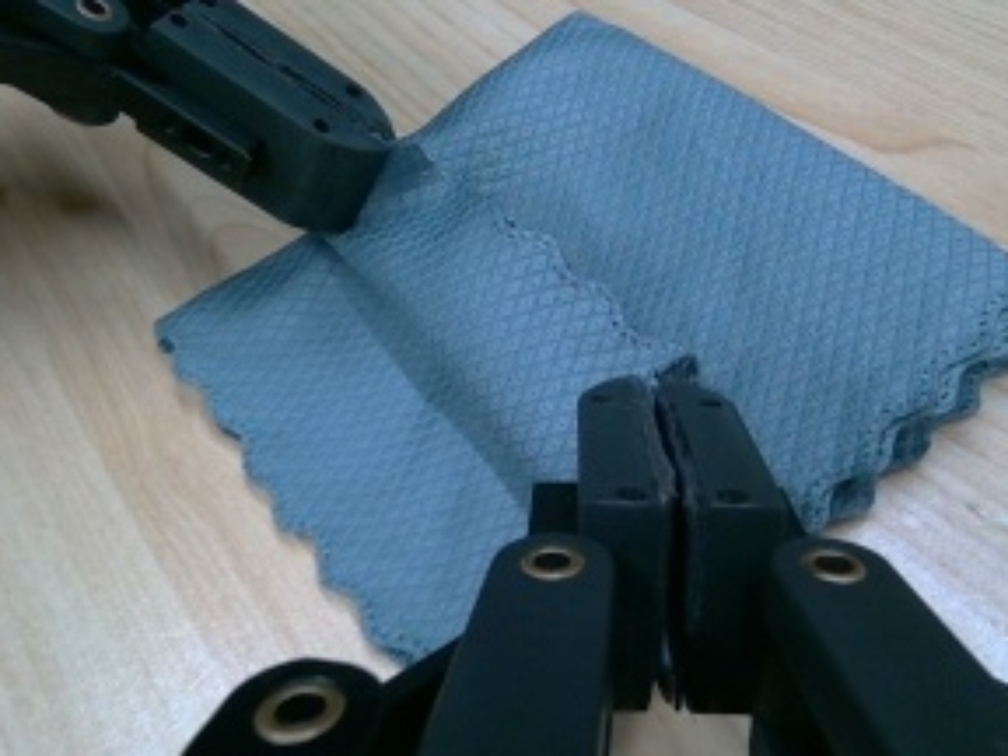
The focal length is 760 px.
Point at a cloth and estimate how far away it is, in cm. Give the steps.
Location: (610, 232)
Endpoints: (320, 559), (849, 161)
Apparent size = sqrt((849 - 320)**2 + (559 - 161)**2) = 662 px
Real size ~ 11.4 cm
Depth = focal length * real size / apparent size = 760 * 11.4 / 662 = 13.1 cm
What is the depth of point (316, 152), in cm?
13.0
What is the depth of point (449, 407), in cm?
13.1
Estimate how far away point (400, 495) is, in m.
0.124
